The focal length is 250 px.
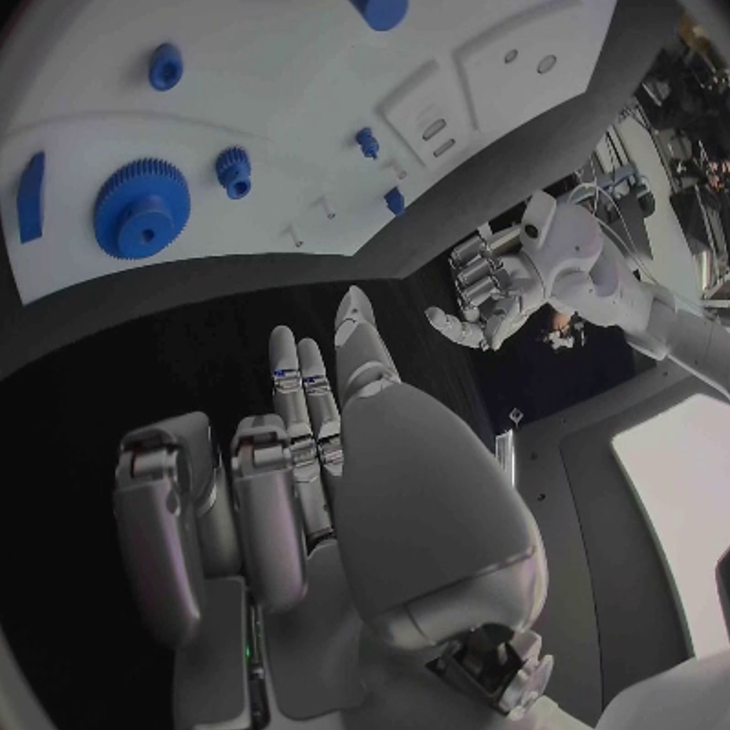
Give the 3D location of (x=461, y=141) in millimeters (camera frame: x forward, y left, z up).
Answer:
(209, -97, 191)

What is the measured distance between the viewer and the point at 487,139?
0.754ft

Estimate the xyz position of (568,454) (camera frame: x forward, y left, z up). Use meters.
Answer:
(1.941, -2.111, -0.711)

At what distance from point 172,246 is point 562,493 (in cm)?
265.0

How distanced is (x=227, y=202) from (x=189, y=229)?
0.110ft

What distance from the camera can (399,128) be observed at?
167 millimetres

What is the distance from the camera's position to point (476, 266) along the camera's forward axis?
26.8cm

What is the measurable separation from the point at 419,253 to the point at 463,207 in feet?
0.61

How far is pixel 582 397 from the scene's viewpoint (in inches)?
91.87

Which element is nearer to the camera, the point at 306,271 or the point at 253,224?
the point at 253,224

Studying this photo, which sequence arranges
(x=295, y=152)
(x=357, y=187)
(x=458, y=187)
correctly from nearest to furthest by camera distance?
(x=295, y=152)
(x=357, y=187)
(x=458, y=187)

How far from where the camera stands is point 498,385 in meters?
3.03

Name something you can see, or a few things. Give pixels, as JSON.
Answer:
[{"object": "gear", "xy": [130, 205]}]

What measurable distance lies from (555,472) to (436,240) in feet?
8.02

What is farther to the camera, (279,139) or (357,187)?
(357,187)

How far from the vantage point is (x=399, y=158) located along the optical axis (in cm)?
21.7

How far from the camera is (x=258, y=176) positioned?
15.3 cm

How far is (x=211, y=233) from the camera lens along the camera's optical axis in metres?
0.17
